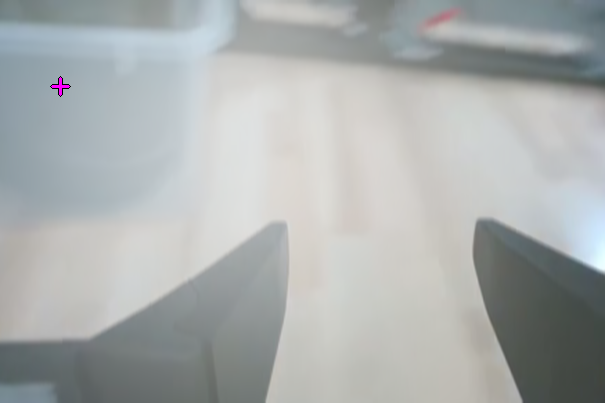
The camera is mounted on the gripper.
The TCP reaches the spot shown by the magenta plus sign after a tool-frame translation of 16.7 centimetres to the left, 1.2 centimetres up and 14.8 centimetres forward.
